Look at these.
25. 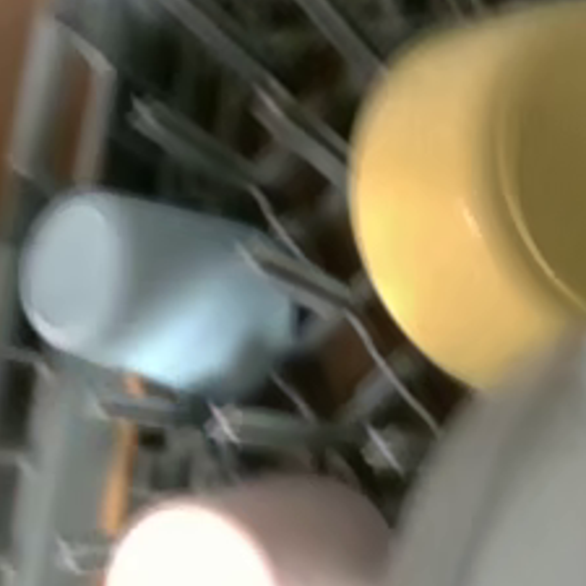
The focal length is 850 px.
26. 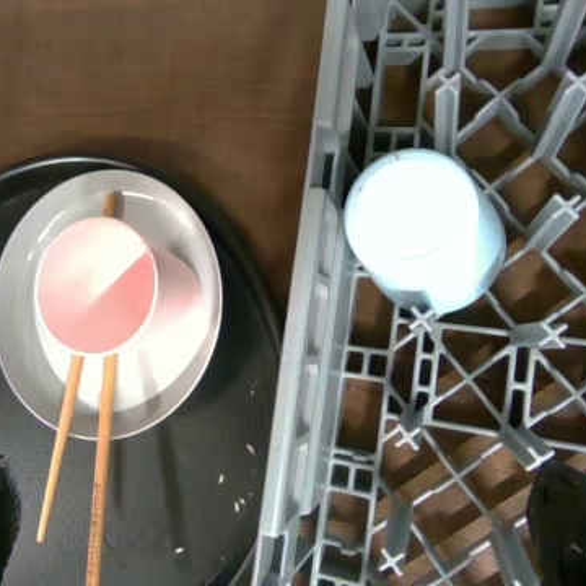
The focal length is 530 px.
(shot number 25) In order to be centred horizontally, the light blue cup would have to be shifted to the right.
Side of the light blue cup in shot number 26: right.
